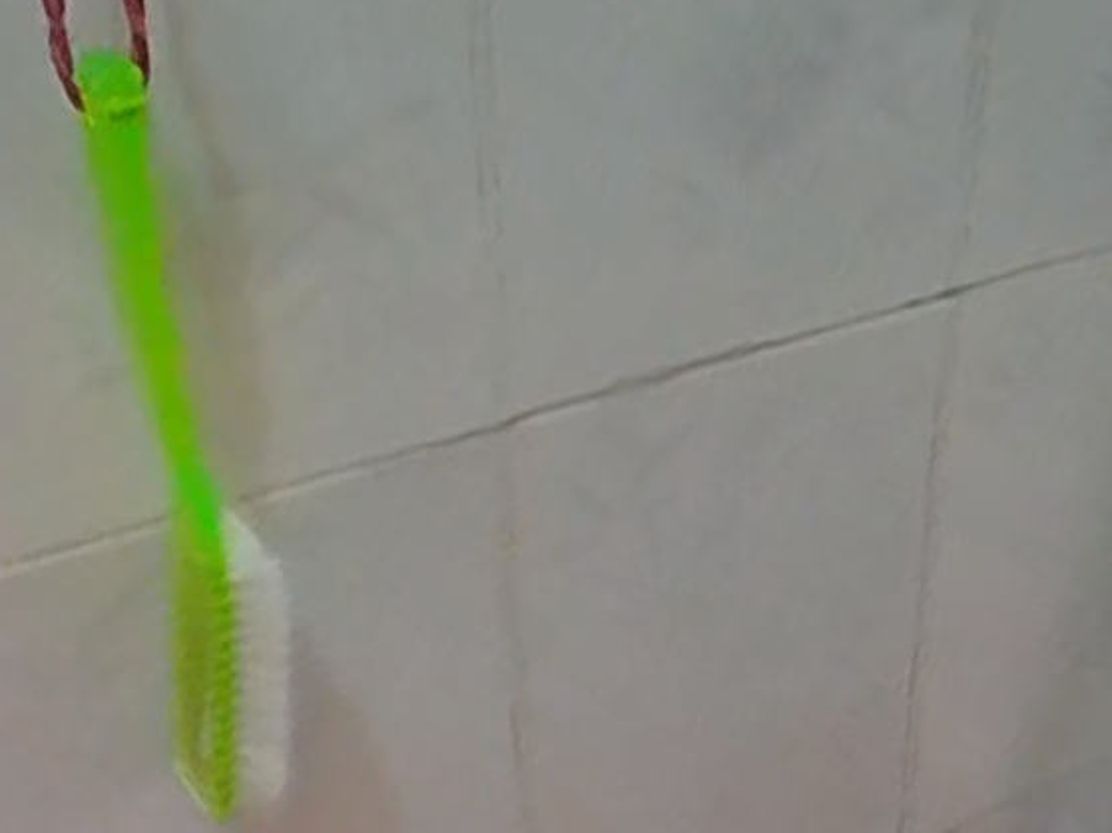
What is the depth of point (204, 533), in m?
0.406
